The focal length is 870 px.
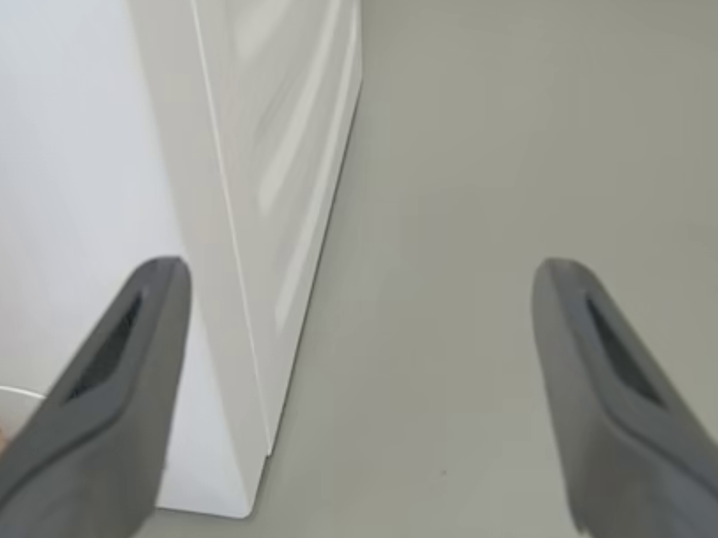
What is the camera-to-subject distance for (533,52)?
0.817 meters

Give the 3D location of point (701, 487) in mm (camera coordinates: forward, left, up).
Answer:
(76, -28, -18)

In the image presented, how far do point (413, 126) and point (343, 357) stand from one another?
0.809 feet

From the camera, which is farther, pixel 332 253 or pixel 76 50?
pixel 332 253

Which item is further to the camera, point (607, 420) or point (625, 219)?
point (625, 219)

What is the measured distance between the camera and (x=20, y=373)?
408 mm

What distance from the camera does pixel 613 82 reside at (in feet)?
2.578

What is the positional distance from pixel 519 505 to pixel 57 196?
1.091 feet

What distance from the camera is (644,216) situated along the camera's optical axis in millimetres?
676

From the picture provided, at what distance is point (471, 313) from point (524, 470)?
0.119 metres

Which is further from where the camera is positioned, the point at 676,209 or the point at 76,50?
the point at 676,209

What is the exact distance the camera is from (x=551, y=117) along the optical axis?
753 millimetres

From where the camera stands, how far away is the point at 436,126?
749 mm

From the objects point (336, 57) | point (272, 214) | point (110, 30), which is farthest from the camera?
point (336, 57)

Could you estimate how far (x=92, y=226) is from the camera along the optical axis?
1.047 feet

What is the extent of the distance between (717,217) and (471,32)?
11.87 inches

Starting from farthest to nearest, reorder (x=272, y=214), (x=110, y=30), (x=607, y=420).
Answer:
1. (x=272, y=214)
2. (x=110, y=30)
3. (x=607, y=420)

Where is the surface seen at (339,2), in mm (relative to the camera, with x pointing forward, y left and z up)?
(606, 15, 190)

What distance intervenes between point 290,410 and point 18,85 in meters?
0.335

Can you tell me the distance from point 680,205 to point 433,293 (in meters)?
0.214

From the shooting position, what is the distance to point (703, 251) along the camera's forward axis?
2.132 feet

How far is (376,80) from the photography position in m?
0.794

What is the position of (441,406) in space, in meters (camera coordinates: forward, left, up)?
(0.566, -0.050, -0.085)
